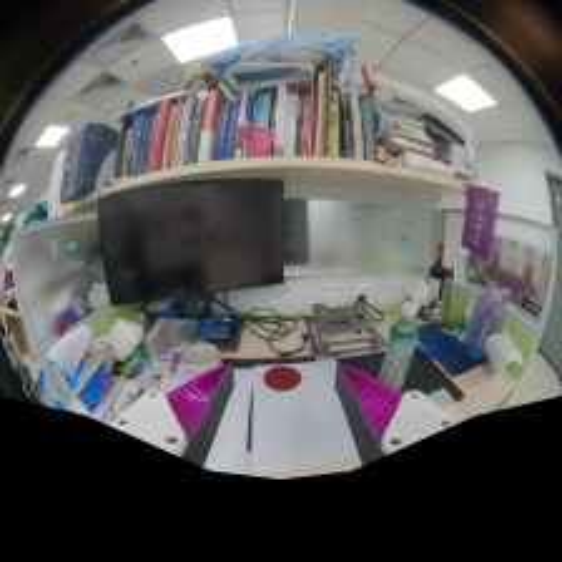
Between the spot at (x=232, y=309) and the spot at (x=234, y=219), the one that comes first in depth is the spot at (x=234, y=219).
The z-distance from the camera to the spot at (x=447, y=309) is 61 cm.
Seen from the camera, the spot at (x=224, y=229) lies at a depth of 58 cm.
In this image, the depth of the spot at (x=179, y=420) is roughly 8 cm.
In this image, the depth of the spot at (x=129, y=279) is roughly 52 cm.
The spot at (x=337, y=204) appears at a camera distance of 68 cm.
